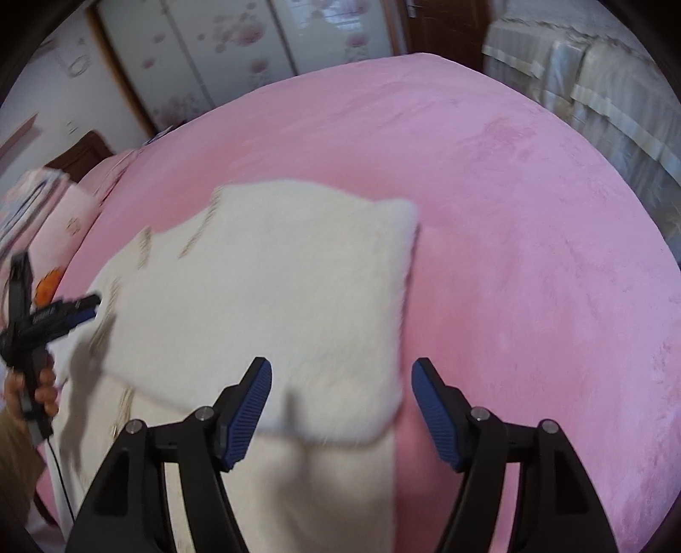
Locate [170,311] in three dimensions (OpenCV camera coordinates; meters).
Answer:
(-0.182, 0.020, 0.234)

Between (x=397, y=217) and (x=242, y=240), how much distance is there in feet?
0.514

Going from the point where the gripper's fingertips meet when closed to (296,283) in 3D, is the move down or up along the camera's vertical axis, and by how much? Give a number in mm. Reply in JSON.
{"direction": "up", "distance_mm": 44}

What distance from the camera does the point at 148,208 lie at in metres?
0.450

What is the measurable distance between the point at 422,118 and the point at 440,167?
167 mm

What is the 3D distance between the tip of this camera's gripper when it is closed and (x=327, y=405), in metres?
0.043

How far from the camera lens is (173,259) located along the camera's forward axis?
0.285 metres

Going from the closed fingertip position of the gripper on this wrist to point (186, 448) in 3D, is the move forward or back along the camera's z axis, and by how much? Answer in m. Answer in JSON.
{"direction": "back", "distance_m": 0.074}

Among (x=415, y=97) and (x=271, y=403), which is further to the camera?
(x=415, y=97)

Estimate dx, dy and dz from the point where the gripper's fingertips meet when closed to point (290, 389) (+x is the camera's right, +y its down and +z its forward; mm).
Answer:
(-35, 28, 34)

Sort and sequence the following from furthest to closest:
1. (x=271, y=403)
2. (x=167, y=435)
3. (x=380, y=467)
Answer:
(x=271, y=403) → (x=380, y=467) → (x=167, y=435)

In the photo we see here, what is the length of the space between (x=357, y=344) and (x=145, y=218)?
534 mm

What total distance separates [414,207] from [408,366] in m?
0.148

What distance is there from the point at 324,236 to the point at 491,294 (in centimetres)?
14.7

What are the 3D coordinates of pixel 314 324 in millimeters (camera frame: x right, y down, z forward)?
(-19, 23, 182)

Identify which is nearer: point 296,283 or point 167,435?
point 167,435

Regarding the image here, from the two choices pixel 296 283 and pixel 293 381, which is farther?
pixel 296 283

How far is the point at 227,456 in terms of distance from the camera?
2.40 inches

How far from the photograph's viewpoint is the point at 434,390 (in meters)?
0.090

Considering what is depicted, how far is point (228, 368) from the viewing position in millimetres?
182

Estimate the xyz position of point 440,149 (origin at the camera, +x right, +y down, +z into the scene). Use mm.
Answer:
(129, -187, 284)

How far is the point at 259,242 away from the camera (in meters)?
0.245

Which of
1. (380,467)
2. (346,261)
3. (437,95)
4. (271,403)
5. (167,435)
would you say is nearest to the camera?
(167,435)

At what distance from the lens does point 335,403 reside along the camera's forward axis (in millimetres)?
152

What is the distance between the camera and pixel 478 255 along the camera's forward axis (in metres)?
0.192

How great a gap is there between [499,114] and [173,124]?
241.4 cm

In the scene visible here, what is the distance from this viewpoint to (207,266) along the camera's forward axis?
0.829 ft
